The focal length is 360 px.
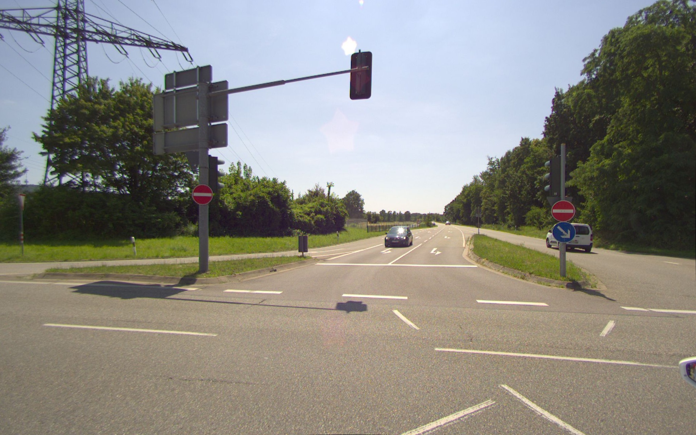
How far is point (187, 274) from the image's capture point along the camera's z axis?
10.1m

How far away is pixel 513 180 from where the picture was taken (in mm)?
63142

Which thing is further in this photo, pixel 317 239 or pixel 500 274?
pixel 317 239

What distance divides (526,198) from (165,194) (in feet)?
175

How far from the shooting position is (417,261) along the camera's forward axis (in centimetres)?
1472

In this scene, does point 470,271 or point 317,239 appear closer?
point 470,271

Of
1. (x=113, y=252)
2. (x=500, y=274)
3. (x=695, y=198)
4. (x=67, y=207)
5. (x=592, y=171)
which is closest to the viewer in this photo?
(x=500, y=274)

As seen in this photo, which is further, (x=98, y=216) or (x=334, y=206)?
(x=334, y=206)

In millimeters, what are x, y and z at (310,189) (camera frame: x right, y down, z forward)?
(-4730, -3464, 42027)

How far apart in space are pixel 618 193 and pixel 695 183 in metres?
4.61

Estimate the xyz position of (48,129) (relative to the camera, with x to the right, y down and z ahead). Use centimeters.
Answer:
(-2096, -603, 2472)

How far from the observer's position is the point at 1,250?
1352 cm

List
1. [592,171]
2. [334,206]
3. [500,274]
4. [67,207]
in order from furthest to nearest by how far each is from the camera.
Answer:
[334,206] > [592,171] > [67,207] > [500,274]

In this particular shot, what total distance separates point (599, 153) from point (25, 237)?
140 ft

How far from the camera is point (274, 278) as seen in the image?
10047 mm

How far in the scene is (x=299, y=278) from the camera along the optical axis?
399 inches

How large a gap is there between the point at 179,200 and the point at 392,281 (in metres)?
26.5

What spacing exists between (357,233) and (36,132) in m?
28.1

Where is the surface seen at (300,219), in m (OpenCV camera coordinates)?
(-4.88, -0.04, 34.72)

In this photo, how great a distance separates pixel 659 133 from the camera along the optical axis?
25479 mm

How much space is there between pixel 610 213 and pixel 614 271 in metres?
19.9

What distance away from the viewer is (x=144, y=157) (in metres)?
29.8

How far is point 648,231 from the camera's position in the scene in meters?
25.7
